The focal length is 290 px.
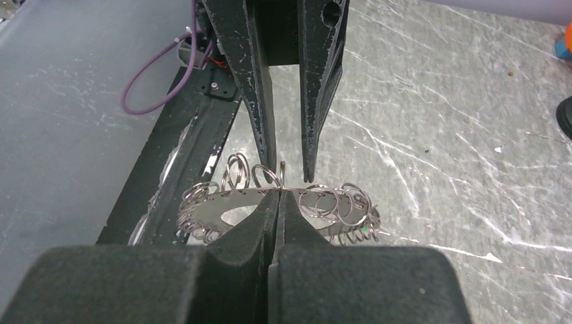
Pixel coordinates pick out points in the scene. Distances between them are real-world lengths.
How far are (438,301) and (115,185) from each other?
1.623 ft

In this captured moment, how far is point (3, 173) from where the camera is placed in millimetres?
443

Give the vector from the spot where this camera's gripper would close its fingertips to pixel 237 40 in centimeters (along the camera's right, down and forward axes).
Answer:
(-1.8, -7.1, -2.1)

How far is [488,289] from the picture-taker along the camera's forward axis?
1.276 ft

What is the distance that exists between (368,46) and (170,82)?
0.374 m

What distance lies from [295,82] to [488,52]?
1.251ft

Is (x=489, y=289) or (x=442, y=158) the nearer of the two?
(x=489, y=289)

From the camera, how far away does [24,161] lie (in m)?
0.451

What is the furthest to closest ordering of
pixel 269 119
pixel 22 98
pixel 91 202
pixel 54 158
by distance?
pixel 22 98 → pixel 54 158 → pixel 91 202 → pixel 269 119

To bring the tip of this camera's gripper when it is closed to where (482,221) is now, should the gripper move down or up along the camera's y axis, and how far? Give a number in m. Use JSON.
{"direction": "down", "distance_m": 0.071}

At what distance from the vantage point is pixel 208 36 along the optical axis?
1.556ft

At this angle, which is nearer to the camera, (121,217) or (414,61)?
(121,217)

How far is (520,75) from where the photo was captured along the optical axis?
1.768 feet

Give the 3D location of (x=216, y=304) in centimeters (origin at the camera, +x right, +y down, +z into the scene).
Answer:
(-1.0, 2.0, 4.0)

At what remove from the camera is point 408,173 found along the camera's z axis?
0.455m

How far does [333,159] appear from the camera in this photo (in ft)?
1.520

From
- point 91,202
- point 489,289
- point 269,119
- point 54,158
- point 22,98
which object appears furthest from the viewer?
point 22,98

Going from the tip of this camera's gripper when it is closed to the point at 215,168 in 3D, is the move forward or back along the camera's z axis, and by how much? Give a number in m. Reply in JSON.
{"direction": "forward", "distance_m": 0.306}

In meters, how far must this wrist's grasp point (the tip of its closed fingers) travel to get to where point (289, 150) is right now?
0.322

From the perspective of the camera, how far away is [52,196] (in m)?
0.429

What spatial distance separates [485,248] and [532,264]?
63mm

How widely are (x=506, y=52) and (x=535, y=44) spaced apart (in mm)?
68

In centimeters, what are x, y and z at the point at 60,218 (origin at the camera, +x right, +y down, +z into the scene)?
(-33.2, 8.3, 41.6)

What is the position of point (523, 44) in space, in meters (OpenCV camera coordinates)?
(0.457, -0.229, 0.571)

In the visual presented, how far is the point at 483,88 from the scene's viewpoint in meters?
0.525

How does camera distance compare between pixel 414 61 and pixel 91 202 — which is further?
pixel 414 61

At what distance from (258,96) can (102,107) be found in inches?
18.55
